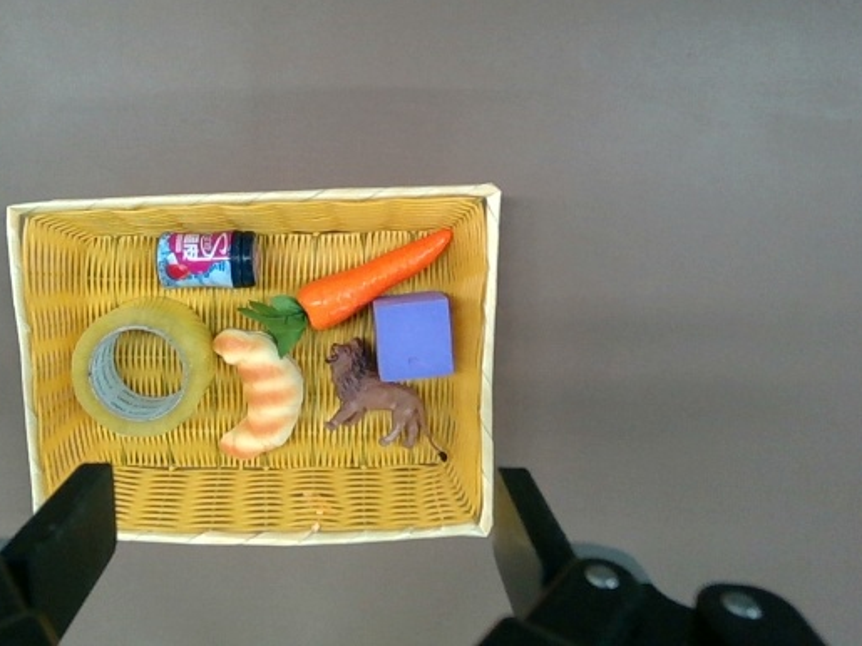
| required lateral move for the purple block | right |
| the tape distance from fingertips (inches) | 17 |
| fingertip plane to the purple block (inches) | 14 |
